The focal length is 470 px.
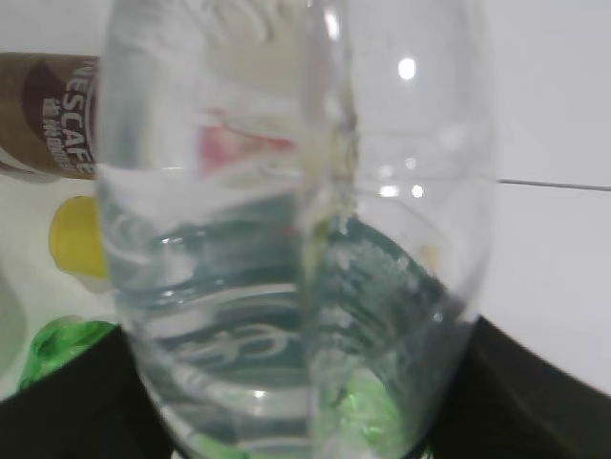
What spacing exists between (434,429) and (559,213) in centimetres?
38.6

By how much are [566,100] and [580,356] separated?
0.239 meters

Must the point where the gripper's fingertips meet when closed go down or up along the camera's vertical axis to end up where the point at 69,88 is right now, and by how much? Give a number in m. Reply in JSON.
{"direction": "up", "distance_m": 0.074}

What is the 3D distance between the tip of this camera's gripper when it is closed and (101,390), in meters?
0.058

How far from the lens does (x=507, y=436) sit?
0.065 metres

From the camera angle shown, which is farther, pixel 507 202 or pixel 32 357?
pixel 507 202

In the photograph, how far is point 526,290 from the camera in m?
0.441

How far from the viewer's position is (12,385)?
0.236 m

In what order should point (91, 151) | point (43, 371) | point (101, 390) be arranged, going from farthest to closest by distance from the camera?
point (43, 371) → point (91, 151) → point (101, 390)

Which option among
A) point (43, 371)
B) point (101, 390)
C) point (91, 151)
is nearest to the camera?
point (101, 390)

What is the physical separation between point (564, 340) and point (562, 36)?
27.6 cm

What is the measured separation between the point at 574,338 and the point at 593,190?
14.0 centimetres

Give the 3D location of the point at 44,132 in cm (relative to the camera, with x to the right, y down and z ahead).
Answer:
(-10.5, -3.2, 18.8)

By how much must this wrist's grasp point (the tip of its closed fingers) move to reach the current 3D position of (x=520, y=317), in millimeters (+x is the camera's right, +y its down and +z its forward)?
(203, 75, 326)

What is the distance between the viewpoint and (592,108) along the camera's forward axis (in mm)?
410

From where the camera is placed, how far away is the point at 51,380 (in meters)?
0.076

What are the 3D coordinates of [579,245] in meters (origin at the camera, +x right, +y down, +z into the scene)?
(0.247, 0.030, 0.430)

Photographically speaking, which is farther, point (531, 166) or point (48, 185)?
point (531, 166)

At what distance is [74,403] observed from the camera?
0.069m

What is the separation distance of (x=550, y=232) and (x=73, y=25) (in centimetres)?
40.9

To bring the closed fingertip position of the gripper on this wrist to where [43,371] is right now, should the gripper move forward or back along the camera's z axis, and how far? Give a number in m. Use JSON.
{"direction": "forward", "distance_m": 0.120}

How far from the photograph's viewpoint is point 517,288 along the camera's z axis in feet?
1.450

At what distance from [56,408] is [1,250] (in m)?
0.195

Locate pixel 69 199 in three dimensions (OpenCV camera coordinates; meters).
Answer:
(-0.137, -0.007, 0.272)

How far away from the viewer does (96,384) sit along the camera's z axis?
0.241 ft

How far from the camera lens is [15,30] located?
0.743ft

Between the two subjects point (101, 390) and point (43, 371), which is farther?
point (43, 371)
